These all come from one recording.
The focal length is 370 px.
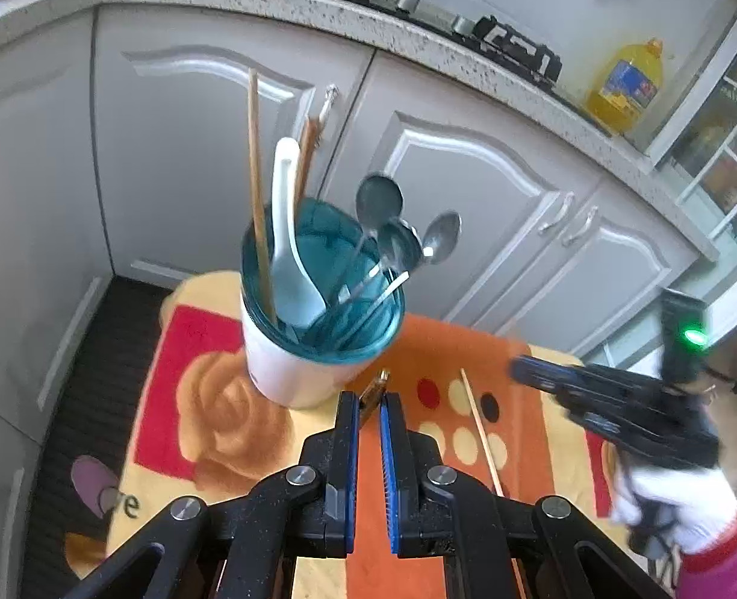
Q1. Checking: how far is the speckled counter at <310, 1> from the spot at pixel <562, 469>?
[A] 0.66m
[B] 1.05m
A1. [A] 0.66m

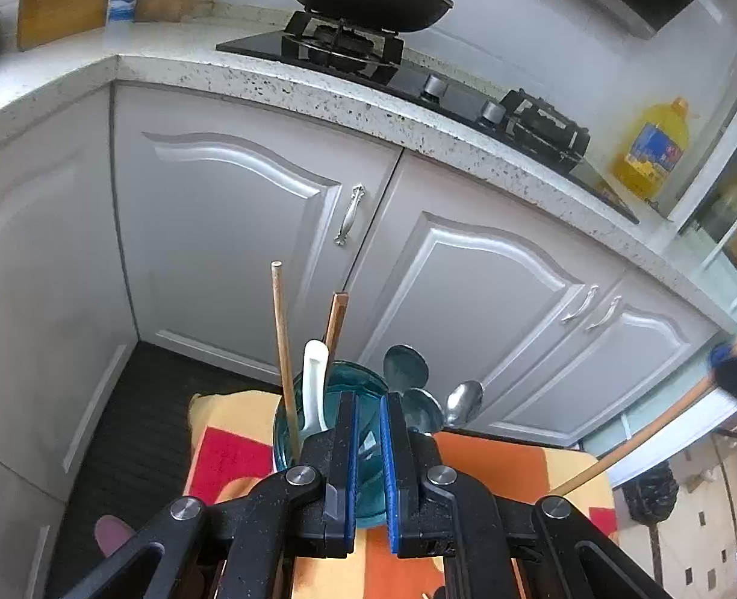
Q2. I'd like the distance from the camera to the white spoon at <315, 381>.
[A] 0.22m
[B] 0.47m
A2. [A] 0.22m

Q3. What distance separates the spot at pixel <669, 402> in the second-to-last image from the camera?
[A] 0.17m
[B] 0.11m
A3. [A] 0.17m

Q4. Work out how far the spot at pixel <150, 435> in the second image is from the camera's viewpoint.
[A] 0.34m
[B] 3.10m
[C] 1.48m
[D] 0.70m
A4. [D] 0.70m

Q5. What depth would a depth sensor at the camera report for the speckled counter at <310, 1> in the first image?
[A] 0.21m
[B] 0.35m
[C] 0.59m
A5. [B] 0.35m

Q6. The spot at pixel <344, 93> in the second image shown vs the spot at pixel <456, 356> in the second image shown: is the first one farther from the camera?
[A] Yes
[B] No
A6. [B] No

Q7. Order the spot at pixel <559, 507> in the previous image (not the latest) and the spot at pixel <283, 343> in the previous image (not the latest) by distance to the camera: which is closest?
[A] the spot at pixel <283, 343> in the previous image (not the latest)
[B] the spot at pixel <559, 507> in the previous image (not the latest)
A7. [B] the spot at pixel <559, 507> in the previous image (not the latest)

